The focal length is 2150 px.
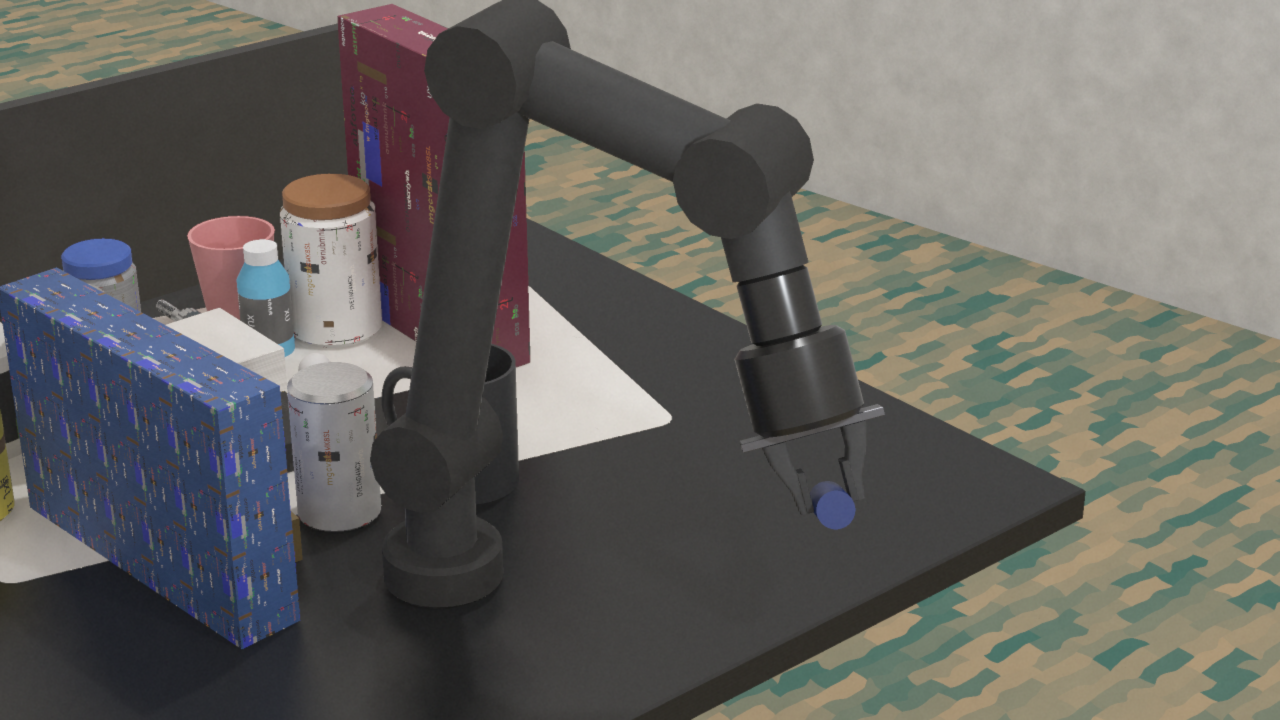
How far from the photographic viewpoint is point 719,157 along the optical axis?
4.555ft

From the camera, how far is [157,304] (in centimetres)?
203.2

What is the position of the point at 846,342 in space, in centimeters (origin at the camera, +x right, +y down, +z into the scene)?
(13.7, -1.2, 142.3)

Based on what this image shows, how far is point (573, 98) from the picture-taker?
1.397m

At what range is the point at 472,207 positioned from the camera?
144.8cm

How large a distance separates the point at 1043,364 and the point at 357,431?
2291 mm

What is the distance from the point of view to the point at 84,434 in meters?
1.616

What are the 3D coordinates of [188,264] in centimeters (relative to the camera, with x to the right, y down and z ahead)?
(-50.6, -10.7, 241.3)

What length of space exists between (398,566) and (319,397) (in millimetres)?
148

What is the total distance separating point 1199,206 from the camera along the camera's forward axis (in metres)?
3.858

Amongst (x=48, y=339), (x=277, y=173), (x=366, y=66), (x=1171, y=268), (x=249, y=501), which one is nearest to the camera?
(x=249, y=501)

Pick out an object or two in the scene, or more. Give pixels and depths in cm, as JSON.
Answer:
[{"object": "jar", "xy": [331, 259], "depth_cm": 194.1}, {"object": "can", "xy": [333, 446], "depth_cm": 165.3}]

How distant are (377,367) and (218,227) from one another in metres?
0.226

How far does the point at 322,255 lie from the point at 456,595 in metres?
0.466

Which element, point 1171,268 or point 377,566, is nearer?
point 377,566

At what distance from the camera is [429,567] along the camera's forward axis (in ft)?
5.193

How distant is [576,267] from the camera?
2.149 m

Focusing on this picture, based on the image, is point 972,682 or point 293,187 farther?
point 972,682
